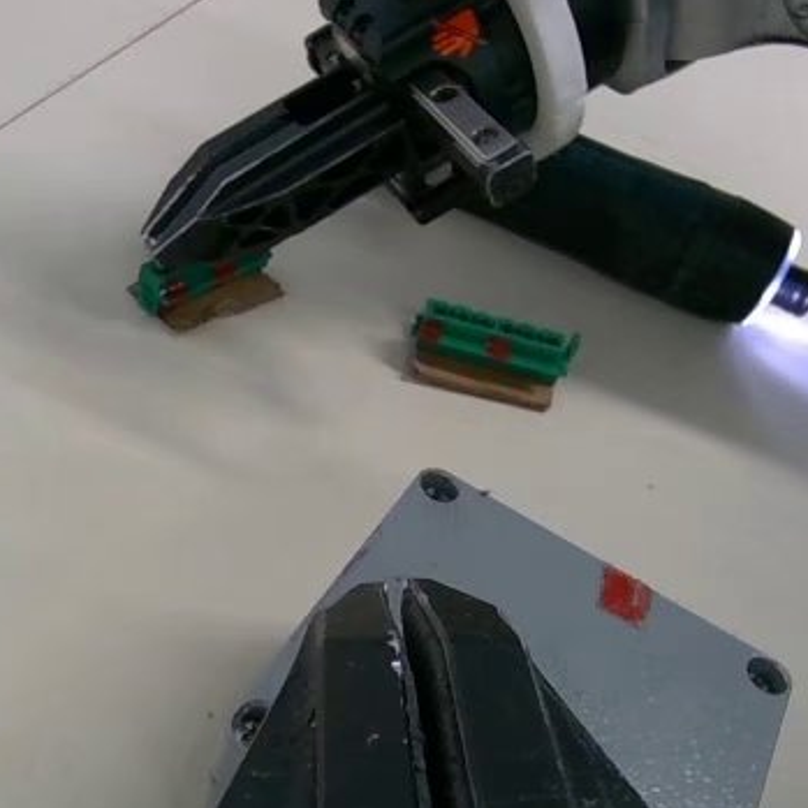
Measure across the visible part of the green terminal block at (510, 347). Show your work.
True span ≈ 4.7 cm
Edge pixels: (416, 324), (571, 362)
Span in pixels = √((571 − 416)² + (362 − 324)²) = 160 px
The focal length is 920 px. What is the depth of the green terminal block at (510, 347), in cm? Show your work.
Depth = focal length × true span / span in pixels = 920 × 4.7 / 160 = 27.0 cm
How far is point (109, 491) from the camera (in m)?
0.23
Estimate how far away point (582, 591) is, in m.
0.15
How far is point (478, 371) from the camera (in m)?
0.27
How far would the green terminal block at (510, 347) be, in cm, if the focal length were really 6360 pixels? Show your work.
Depth = focal length × true span / span in pixels = 6360 × 4.7 / 160 = 186.8 cm
